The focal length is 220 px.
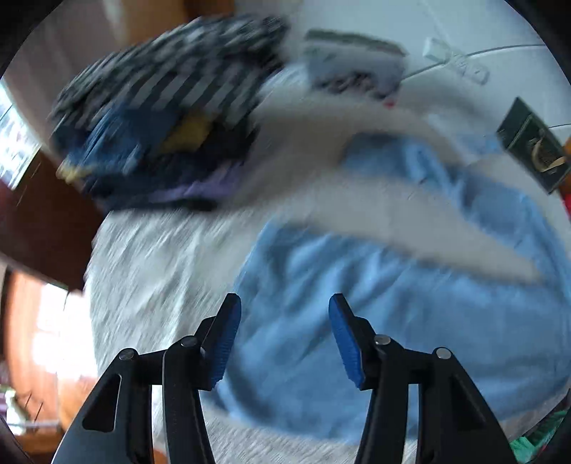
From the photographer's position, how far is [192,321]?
0.238 m

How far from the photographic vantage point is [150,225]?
1.031 ft

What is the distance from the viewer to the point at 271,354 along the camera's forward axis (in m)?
0.221

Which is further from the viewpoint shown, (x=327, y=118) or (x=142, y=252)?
(x=327, y=118)

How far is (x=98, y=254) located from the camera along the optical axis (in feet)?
0.991

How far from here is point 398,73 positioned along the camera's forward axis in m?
0.282

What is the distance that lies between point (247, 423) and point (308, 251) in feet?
0.745

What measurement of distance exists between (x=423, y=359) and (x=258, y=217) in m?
0.270

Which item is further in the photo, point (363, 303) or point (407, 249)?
point (407, 249)

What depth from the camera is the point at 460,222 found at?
0.289 m

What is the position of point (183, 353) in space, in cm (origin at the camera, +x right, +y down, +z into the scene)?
(-3.7, 4.2, 6.7)

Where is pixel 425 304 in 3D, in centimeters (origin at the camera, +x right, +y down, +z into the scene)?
(17.0, 7.7, 21.7)

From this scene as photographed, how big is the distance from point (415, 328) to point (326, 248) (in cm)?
15.1

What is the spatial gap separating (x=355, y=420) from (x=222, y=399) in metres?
0.154

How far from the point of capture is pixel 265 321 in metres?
0.237

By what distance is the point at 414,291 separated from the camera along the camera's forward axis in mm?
230

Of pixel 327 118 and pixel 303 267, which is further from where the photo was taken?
pixel 327 118
